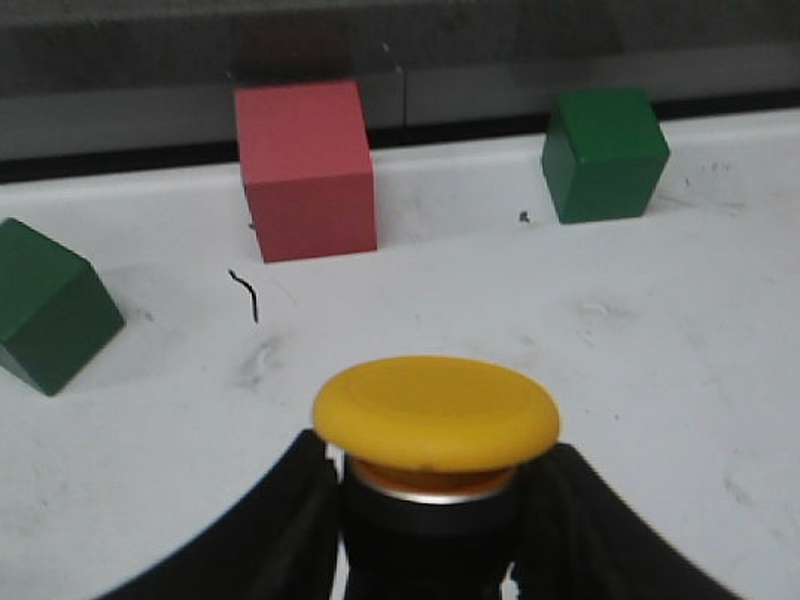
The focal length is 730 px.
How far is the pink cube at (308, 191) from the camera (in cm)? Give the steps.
True span ≈ 8.3 cm
Edge pixels: (297, 85), (316, 255)
Span in the image = √((316 - 297)² + (255 - 85)²) = 171 px
Distance = focal length · true span / span in the image = 730 · 8.3 / 171 = 35.4 cm
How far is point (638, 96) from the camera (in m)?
0.384
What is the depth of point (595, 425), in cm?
34.2
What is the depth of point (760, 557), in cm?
31.3
